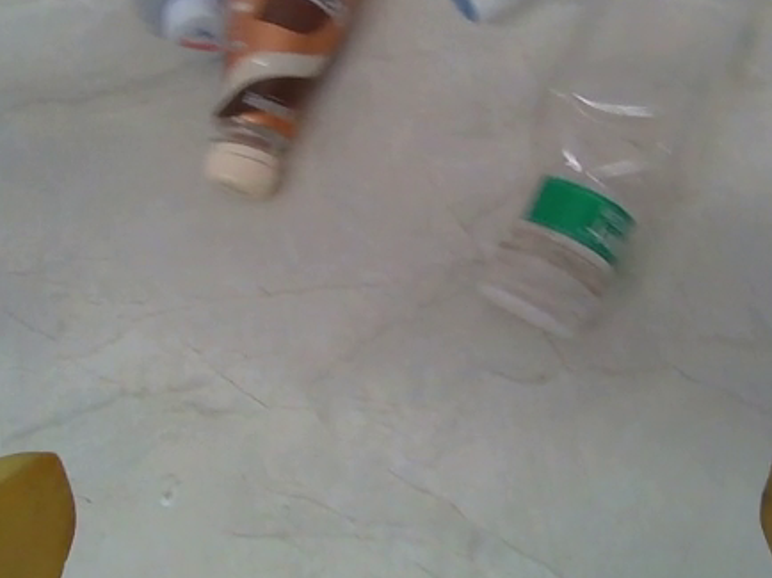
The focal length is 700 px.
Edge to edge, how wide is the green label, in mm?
18
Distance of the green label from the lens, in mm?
243
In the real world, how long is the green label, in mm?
34
